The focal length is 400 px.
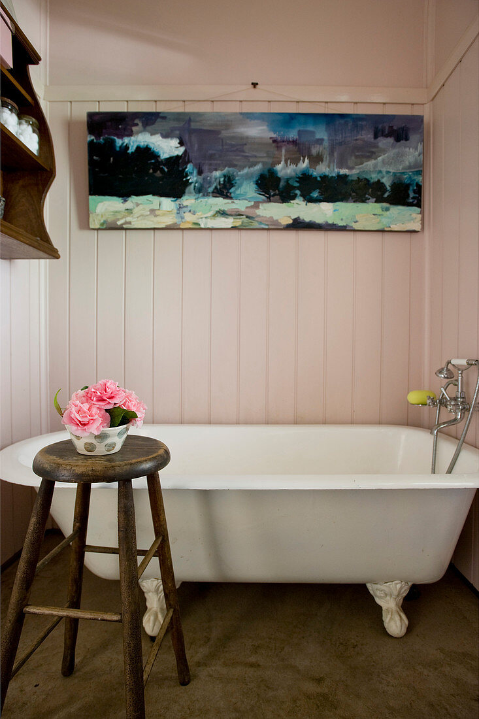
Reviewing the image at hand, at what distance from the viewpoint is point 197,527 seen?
1.26 metres

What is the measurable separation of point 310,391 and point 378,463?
1.53 feet

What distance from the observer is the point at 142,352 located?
2.05 meters

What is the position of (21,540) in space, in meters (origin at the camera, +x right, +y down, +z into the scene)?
(-1.01, 0.84, 1.86)

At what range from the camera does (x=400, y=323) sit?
6.70ft

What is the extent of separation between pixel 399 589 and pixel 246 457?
81 cm

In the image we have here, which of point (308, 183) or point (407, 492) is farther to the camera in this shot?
point (308, 183)

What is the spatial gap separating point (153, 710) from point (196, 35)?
2.71 metres

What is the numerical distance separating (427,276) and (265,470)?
49.6 inches

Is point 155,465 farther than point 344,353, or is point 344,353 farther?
point 344,353

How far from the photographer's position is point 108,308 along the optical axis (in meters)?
2.04

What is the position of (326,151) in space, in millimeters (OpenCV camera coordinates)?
(429, -1023, 1980)

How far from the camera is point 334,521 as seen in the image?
1246 mm

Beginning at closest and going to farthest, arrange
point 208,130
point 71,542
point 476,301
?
point 71,542
point 476,301
point 208,130

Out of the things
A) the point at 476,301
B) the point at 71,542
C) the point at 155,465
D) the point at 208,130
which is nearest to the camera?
the point at 155,465

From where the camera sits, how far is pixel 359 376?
205 centimetres

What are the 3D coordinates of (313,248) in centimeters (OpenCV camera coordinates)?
(37, -56, 203)

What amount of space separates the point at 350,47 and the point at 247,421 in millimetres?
1943

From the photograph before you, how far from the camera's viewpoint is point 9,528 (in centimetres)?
175

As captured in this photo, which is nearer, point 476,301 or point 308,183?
point 476,301

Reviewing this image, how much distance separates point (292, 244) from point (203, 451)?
111 cm

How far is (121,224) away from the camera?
1.99m

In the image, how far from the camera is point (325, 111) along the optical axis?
2012mm
